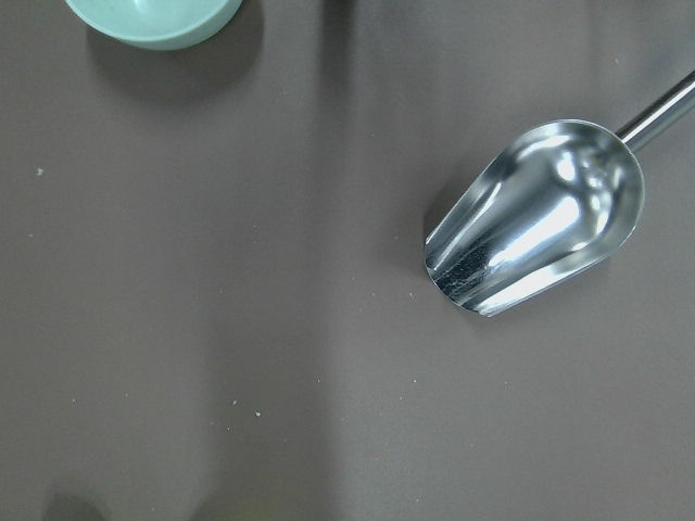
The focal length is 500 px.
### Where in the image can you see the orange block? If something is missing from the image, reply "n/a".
n/a

